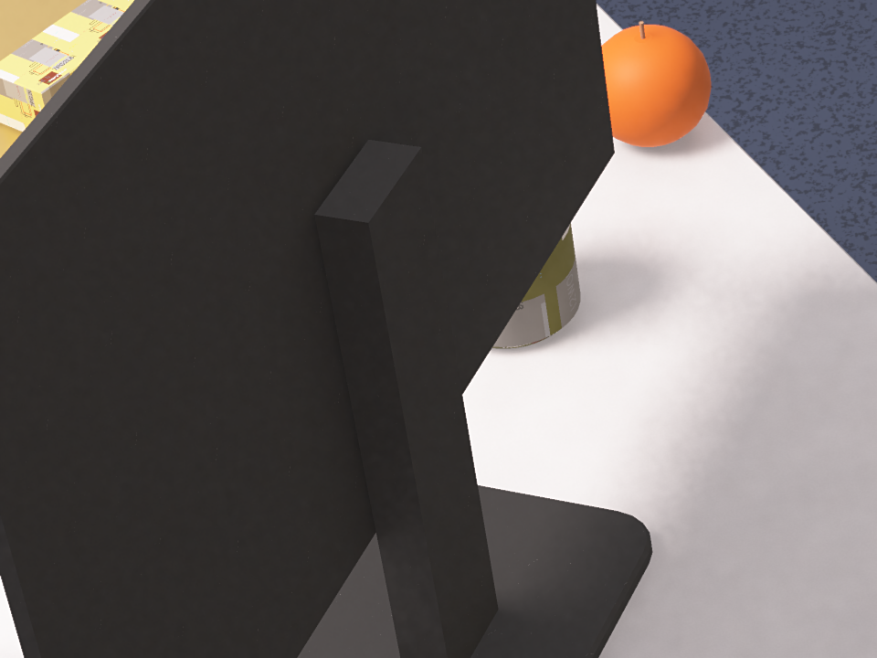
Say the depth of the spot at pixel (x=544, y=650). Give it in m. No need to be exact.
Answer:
~1.6 m
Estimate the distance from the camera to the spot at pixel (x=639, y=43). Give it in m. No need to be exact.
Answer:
~1.9 m
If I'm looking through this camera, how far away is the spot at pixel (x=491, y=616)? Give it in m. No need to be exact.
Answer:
~1.6 m
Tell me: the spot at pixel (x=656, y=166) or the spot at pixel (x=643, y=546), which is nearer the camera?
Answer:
the spot at pixel (x=643, y=546)
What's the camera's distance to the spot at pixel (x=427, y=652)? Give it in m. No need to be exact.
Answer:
~1.5 m
